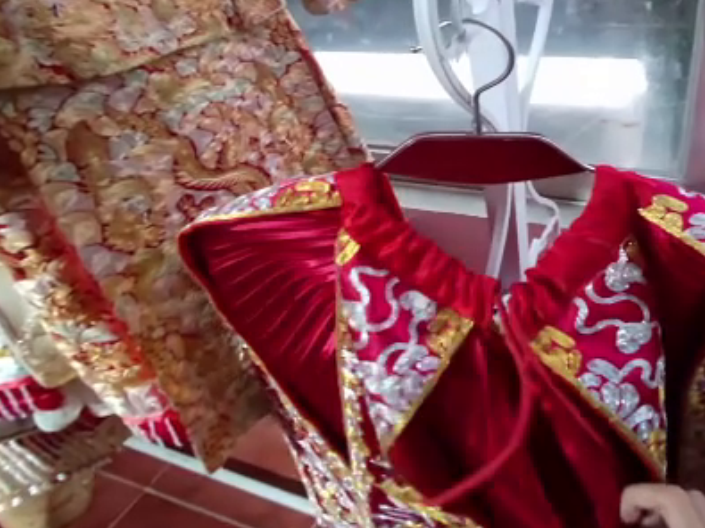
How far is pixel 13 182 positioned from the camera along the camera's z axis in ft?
1.532

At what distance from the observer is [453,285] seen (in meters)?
0.377

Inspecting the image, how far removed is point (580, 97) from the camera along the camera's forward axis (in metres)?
1.232

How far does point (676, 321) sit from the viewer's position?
1.298ft

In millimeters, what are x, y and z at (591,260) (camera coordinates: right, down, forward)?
(143, 0, 344)

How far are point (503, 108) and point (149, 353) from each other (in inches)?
16.87

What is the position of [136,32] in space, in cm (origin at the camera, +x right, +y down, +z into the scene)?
(-16.7, -22.7, 42.2)

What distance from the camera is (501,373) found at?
38.8cm

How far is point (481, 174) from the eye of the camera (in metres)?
0.331

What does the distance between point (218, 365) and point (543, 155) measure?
1.690ft

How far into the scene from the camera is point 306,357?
50.6 centimetres

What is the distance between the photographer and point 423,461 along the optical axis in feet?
1.431

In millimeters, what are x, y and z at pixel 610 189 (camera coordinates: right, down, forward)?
(150, -52, 320)

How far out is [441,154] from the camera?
0.325m
